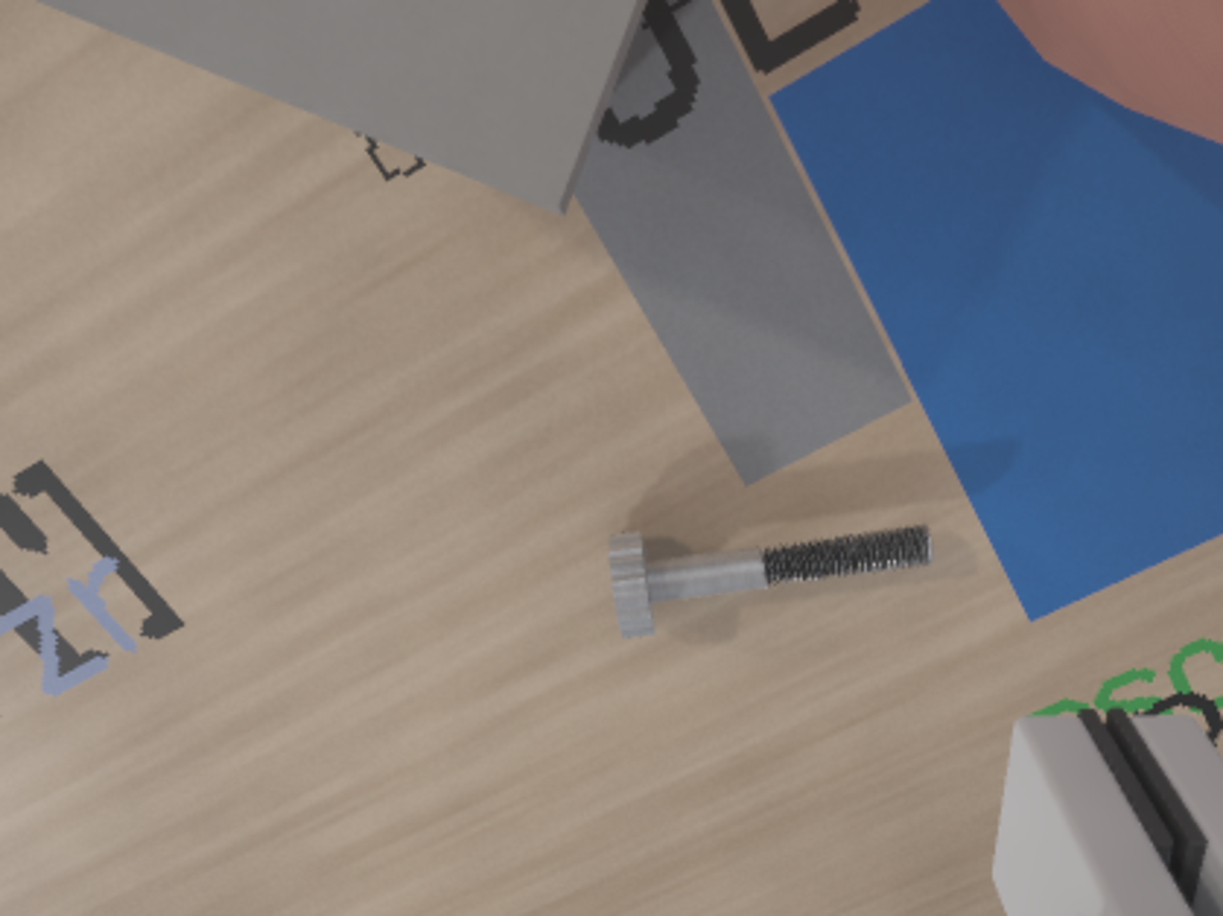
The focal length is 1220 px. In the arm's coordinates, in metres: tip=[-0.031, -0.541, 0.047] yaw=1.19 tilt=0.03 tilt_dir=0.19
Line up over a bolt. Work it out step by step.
Bolt: at (748, 570)
Spot straight below the gripper: (927, 496)
Gap right in the image: about -0.026 m
Gap up in the image: about -0.006 m
Image right, in the arm's axes = (cos(yaw), sin(yaw)) = (cos(1.19), sin(1.19)) = (0.372, 0.928)
Image up, in the arm's axes = (-sin(yaw), cos(yaw)) = (-0.928, 0.372)
Move = gap right * image right + gap up * image up = -0.026 * (0.372, 0.928) + (-0.006) * (-0.928, 0.372) = (-0.004, -0.026) m
New position = tip + move = (-0.031, -0.541) + (-0.004, -0.026) = (-0.035, -0.567) m
Distance to move = sqrt((-0.004)^2 + (-0.026)^2) = 0.026 m
Lined up before moving (within 0.02 m)? 0.026 >= 0.02, so no
